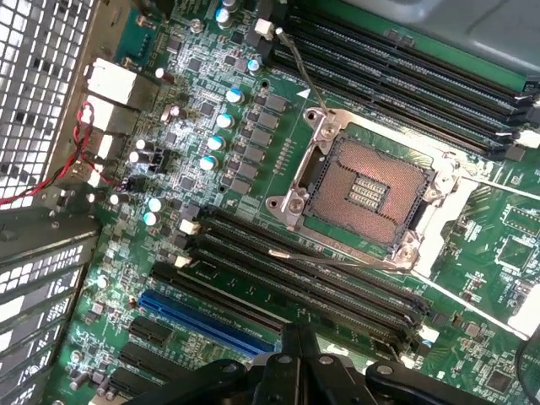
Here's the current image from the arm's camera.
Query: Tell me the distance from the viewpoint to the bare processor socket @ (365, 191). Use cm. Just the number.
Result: 19.5
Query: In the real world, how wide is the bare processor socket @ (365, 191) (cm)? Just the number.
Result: 5.8
